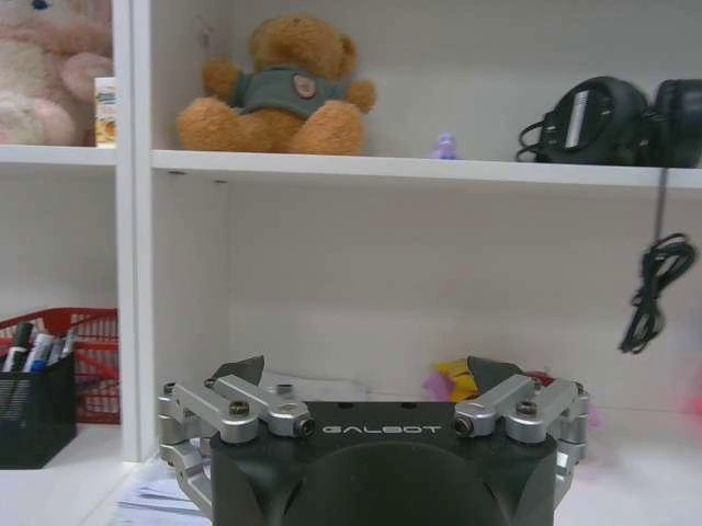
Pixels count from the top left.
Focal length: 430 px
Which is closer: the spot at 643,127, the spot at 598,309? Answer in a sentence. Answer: Looking at the spot at 643,127 and the spot at 598,309, what sits nearer the lens is the spot at 643,127.
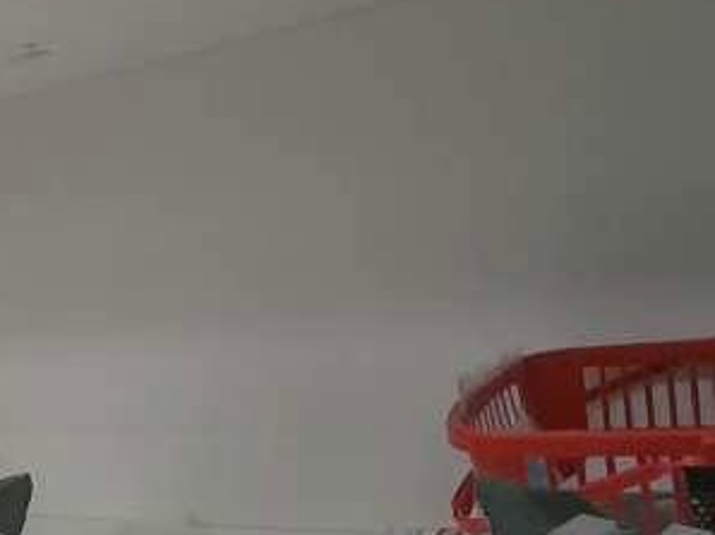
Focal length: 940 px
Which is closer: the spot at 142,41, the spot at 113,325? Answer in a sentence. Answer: Looking at the spot at 142,41 and the spot at 113,325, what sits nearer the lens is the spot at 142,41.
